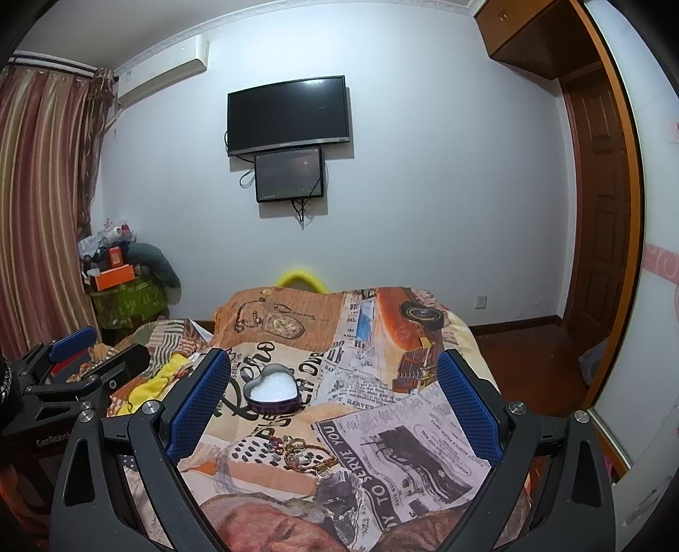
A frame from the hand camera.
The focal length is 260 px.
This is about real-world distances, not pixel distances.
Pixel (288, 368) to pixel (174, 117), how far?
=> About 188.7 cm.
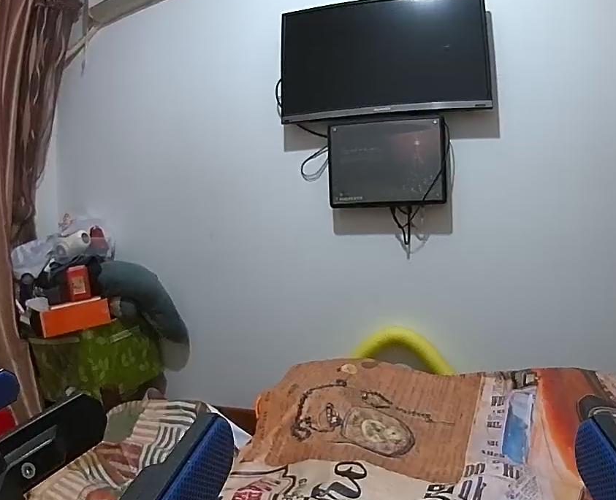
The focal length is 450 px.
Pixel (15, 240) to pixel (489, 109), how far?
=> About 211.4 cm.
